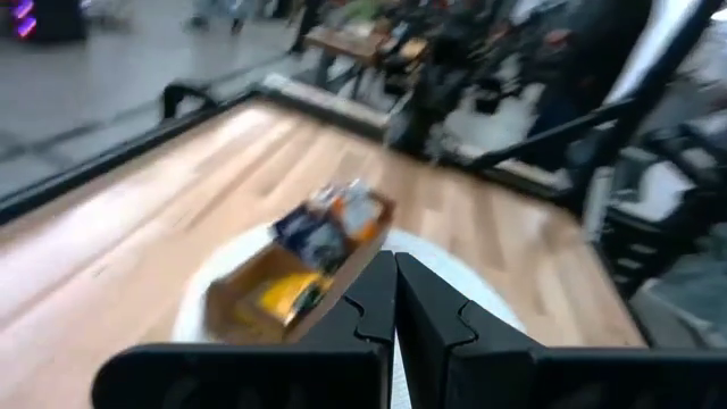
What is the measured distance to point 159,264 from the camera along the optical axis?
374 mm

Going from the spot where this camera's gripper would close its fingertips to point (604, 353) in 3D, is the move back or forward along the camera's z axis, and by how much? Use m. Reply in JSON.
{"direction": "back", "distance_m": 0.074}

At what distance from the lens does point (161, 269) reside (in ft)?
1.209

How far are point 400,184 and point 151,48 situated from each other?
3.706m

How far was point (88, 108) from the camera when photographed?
88.43 inches

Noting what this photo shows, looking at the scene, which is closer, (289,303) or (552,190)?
(289,303)

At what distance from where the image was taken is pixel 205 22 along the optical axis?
4.458 m

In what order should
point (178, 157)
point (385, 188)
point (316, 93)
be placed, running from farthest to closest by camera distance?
point (316, 93) > point (385, 188) > point (178, 157)

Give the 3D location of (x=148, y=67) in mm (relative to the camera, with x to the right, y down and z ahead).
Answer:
(-1816, -1171, 3029)

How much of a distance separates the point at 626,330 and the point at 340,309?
567mm

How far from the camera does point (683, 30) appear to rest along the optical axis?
588 millimetres

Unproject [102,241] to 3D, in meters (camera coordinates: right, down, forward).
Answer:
(-0.274, 0.034, 0.378)

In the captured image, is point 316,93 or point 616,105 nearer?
point 616,105

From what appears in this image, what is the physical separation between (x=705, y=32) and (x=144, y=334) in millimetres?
875

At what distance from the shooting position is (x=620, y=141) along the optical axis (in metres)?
0.694

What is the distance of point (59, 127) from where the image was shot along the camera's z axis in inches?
78.43

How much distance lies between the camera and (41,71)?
251.6 cm

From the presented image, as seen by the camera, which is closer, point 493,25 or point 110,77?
point 493,25

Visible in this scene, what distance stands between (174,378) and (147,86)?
3254 millimetres

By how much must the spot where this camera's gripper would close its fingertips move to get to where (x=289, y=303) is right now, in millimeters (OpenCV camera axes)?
(-75, 61, 199)

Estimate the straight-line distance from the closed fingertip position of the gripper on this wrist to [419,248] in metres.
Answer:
0.414

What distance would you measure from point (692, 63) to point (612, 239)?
1.170ft

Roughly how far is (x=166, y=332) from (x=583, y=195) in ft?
2.563

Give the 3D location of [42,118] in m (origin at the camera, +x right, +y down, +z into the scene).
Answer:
(-1.802, -0.499, 2.023)

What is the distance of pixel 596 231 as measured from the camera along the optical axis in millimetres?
691

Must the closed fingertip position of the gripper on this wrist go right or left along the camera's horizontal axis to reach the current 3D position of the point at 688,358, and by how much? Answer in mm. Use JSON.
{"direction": "right", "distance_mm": 21}

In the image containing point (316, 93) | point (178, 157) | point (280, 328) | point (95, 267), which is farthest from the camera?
point (316, 93)
